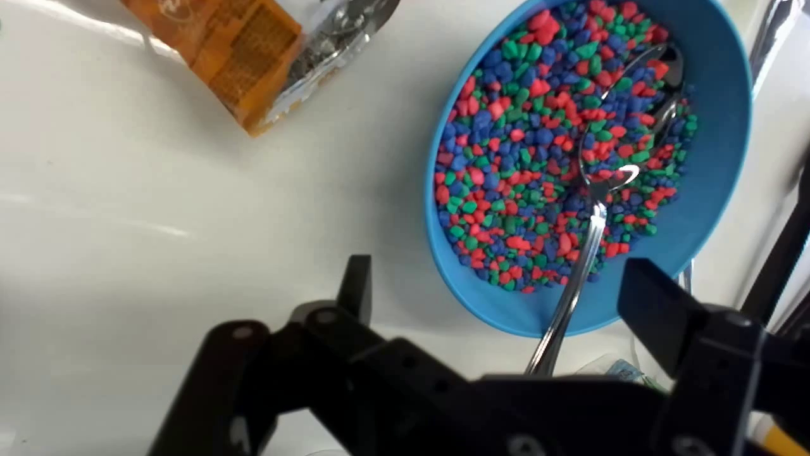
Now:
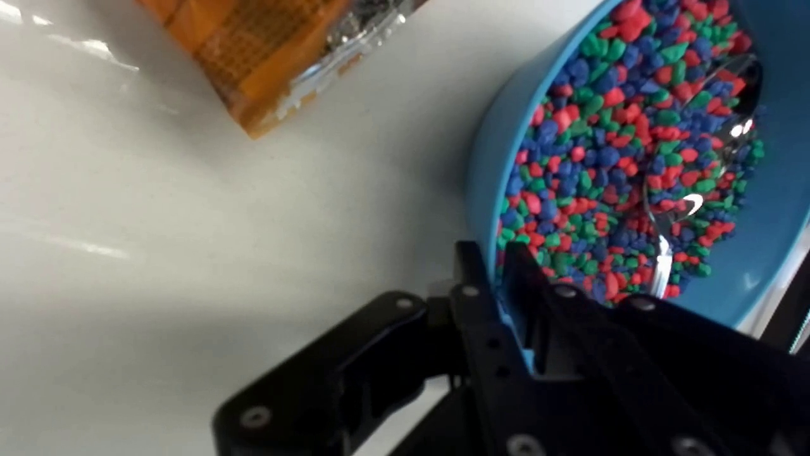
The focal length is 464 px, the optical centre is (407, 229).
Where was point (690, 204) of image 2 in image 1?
[627, 173]
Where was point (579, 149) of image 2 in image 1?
[518, 131]
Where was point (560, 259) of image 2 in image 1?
[510, 221]
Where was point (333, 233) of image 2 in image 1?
[330, 205]
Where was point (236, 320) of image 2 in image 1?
[261, 272]
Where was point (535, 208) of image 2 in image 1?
[478, 180]
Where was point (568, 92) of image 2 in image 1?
[497, 88]
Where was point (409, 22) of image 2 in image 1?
[378, 37]
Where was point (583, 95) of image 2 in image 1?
[510, 89]
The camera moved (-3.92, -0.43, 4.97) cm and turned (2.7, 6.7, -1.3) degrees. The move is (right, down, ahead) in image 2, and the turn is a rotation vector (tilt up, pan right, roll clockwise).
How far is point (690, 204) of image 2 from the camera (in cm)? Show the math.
In image 1: (627, 173)
Lens distortion: small
Without the rotation = (627, 173) rotated by (-2.7, -6.7, 1.3) degrees = (564, 201)
Disparity in x = 564 - 690 = -126 px
Pixels from centre = 564 - 407 = 157 px
Depth = (focal length * move right - pixels from centre * move ahead) / disparity = (464 * (-3.92) - 157 * 4.97) / (-126) = (-1818.88 - 780.29) / (-126) = -2599.17 / (-126) = 20.6 cm
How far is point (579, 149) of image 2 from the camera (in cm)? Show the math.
In image 1: (518, 131)
Lens distortion: small
Without the rotation = (518, 131) rotated by (-2.7, -6.7, 1.3) degrees = (463, 157)
Disparity in x = 463 - 579 = -116 px
Pixels from centre = 463 - 407 = 56 px
Depth = (focal length * move right - pixels from centre * move ahead) / disparity = (464 * (-3.92) - 56 * 4.97) / (-116) = (-1818.88 - 278.32) / (-116) = -2097.2 / (-116) = 18.1 cm
